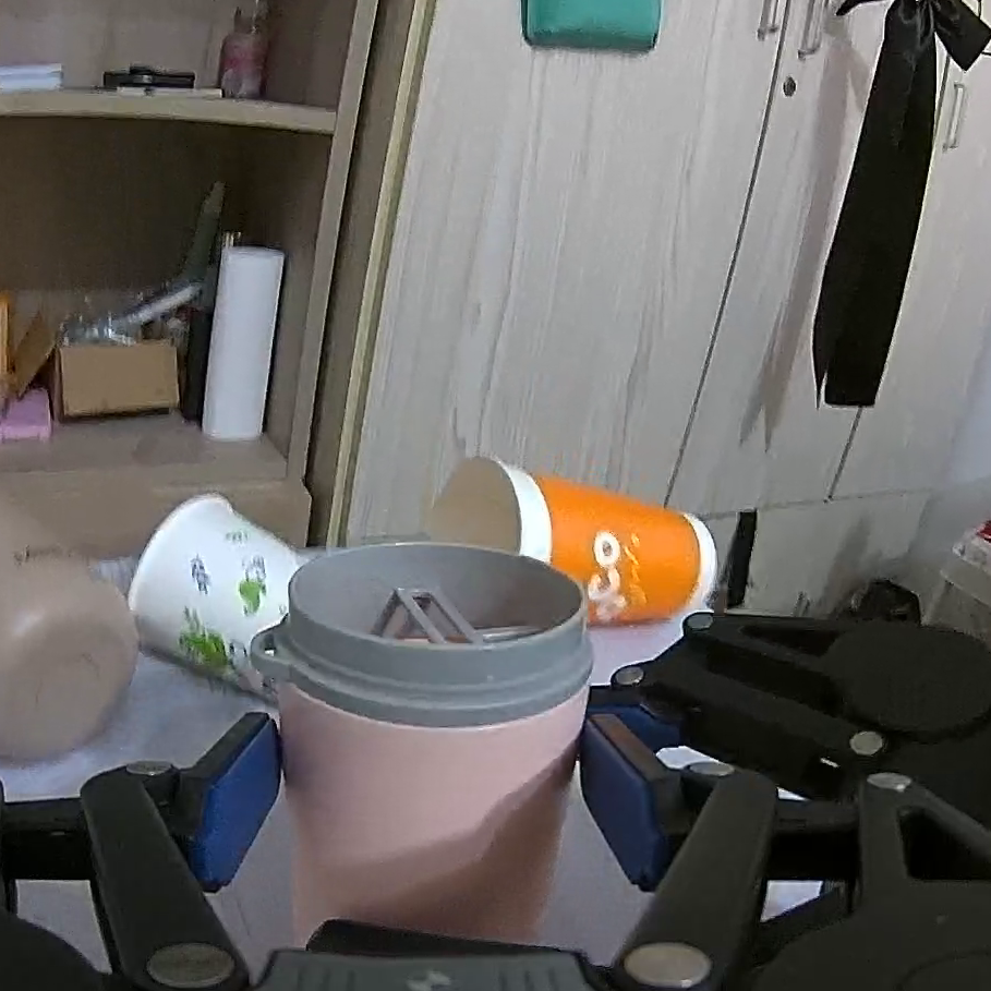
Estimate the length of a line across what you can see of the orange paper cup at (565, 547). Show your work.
Actual span ≈ 15.7 cm
Edge pixels: (431, 509), (711, 589)
Span in pixels = sqrt((711 - 431)^2 + (589 - 509)^2) = 291 px
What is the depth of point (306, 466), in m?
0.748
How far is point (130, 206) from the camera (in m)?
0.806
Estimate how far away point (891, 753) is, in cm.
14.4
